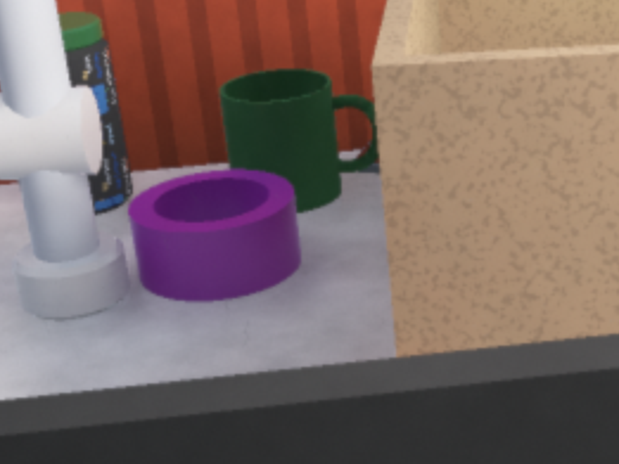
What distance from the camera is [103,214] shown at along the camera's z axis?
1026mm

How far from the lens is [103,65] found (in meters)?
0.99

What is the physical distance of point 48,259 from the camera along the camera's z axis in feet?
2.83

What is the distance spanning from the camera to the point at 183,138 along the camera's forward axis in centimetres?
144.0

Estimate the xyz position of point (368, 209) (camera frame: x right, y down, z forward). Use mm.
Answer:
(43, -16, 984)

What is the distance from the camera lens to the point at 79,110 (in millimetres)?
824

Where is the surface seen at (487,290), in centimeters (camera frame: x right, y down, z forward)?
(7.5, 2.5, 57.2)

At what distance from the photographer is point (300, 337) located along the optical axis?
811 mm

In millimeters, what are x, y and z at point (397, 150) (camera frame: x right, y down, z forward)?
(36, -33, 551)

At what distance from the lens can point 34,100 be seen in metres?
0.82

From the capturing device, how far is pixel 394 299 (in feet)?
1.90

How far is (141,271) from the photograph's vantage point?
0.90m
